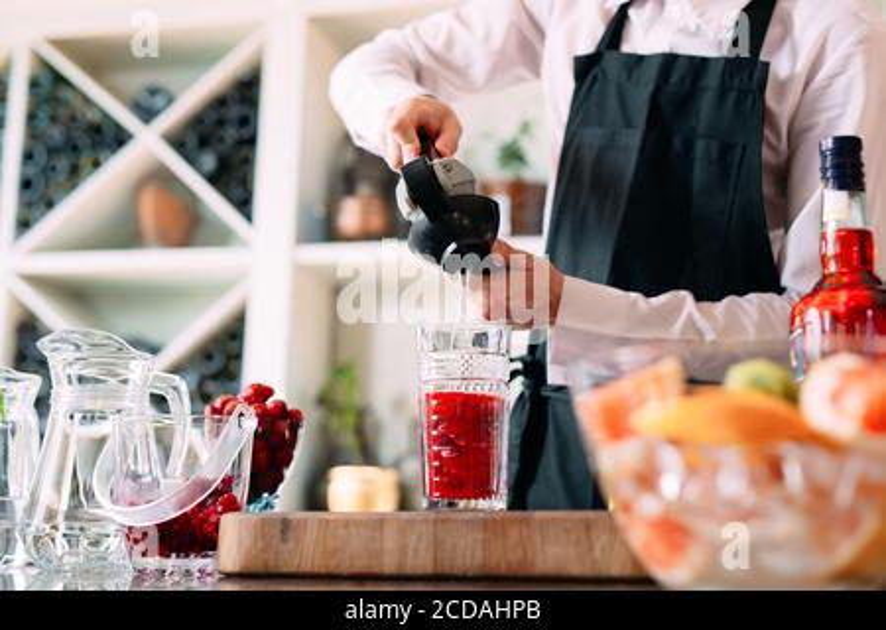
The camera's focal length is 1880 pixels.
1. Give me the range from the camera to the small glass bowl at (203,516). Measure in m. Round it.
~1.5 meters
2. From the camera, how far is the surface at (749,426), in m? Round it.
~1.0 meters
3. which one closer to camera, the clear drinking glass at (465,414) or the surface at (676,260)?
The clear drinking glass at (465,414)
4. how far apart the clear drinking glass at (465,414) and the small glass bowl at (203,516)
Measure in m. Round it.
~0.3 meters
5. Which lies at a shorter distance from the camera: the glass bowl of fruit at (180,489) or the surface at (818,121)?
The glass bowl of fruit at (180,489)
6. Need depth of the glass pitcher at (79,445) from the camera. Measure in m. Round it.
~1.5 meters
